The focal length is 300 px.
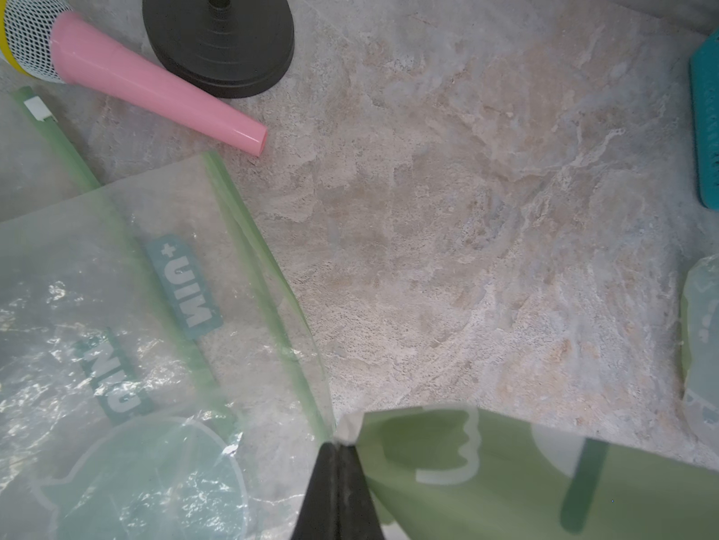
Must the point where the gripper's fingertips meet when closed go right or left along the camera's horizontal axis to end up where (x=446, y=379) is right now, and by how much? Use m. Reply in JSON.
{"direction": "right", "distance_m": 0.076}

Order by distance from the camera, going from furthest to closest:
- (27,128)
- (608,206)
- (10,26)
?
(608,206), (27,128), (10,26)

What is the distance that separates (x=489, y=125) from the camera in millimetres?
303

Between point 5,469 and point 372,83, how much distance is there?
36.0cm

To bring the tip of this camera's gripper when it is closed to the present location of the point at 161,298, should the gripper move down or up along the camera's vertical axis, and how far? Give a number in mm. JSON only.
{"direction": "up", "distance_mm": 36}

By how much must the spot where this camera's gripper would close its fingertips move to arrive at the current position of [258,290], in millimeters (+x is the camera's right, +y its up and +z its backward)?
(-68, 40, -122)

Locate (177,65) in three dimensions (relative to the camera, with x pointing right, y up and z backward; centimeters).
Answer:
(-13.4, 14.0, -21.8)

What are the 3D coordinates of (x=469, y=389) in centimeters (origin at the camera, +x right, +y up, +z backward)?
(9.0, -9.3, -25.0)

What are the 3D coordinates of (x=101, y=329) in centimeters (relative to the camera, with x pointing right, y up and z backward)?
(-16.7, -3.6, -18.3)

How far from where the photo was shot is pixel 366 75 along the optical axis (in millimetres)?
274

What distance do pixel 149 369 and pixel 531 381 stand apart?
0.986 ft

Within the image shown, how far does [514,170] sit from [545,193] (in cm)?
3.8

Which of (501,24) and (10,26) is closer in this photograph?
(10,26)

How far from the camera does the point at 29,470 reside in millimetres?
160

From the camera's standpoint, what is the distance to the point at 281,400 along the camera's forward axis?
208mm

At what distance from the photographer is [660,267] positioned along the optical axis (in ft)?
1.095

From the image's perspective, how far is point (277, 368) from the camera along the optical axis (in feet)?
0.689

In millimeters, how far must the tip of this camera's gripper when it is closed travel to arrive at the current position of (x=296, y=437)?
133

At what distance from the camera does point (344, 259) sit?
23.9cm

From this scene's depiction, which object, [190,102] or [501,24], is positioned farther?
[501,24]

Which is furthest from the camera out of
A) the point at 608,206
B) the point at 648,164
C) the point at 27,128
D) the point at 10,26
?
the point at 648,164

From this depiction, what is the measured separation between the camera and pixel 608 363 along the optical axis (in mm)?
295

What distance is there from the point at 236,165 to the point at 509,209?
244 mm

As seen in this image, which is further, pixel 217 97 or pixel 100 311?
pixel 217 97

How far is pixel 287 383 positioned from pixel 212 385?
1.97 inches

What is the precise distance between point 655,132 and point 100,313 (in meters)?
0.557

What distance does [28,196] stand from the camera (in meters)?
0.184
